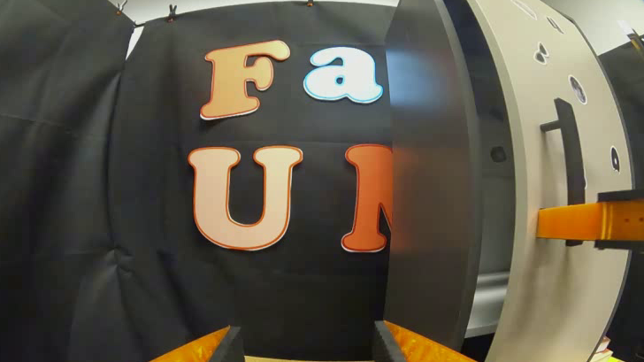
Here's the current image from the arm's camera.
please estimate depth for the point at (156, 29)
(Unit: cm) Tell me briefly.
The point at (156, 29) sits about 80.6 cm away.
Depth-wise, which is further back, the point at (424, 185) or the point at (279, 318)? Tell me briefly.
It's the point at (279, 318).
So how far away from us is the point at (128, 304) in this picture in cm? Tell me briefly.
I'd say 59.4 cm.
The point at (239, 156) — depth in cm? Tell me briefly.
Approximately 72.0 cm.
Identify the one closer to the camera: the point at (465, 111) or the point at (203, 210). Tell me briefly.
The point at (465, 111), by the look of it.
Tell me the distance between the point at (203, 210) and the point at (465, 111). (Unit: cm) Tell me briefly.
It comes to 66.0 cm.
